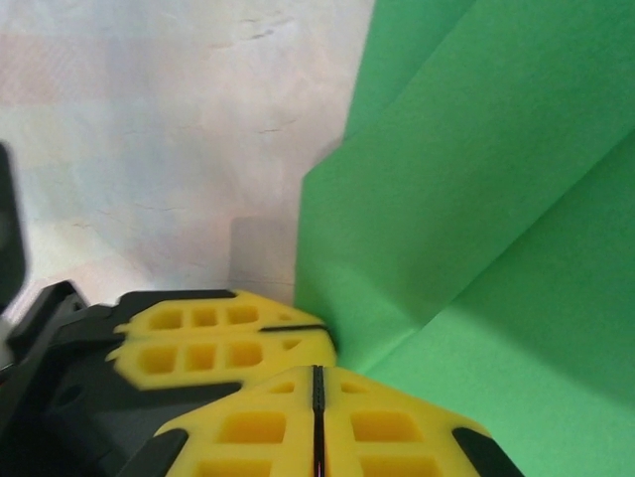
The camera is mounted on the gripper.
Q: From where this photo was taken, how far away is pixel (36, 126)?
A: Maybe 9.2 in.
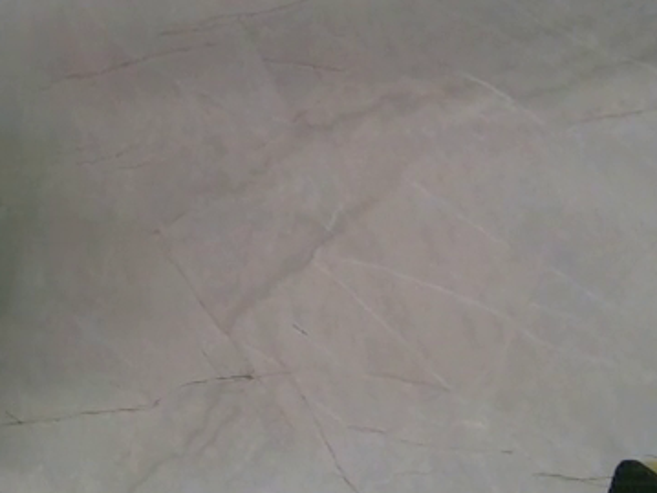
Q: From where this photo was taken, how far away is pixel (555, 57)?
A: Maybe 8.1 in.
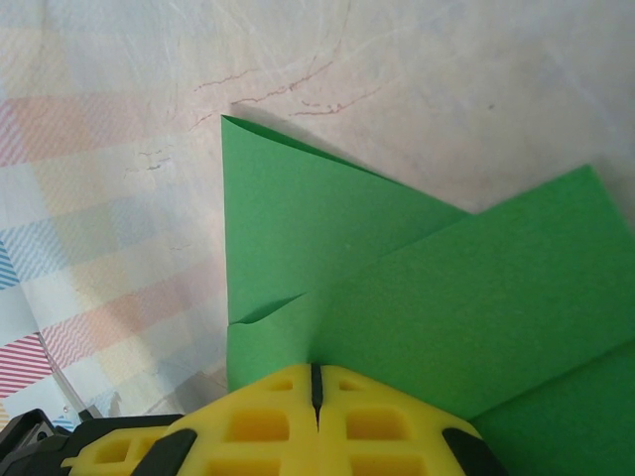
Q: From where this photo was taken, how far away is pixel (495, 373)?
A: Maybe 2.3 in.
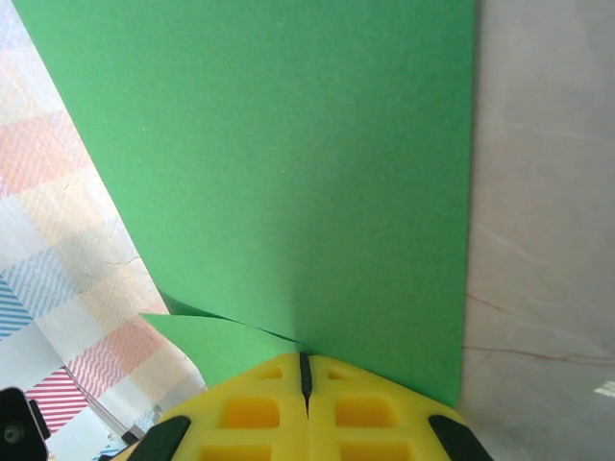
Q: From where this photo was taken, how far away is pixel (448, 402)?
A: Maybe 2.7 in.
